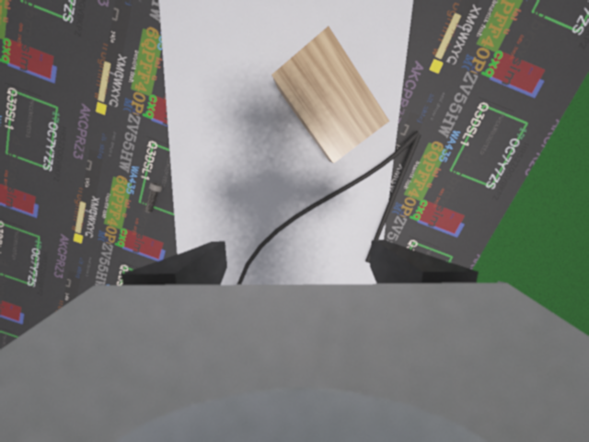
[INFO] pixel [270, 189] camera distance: 28.7 cm.
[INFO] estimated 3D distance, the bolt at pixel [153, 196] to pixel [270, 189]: 12.5 cm.
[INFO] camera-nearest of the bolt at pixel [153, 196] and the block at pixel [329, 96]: The block.
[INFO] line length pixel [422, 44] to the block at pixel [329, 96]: 11.6 cm.
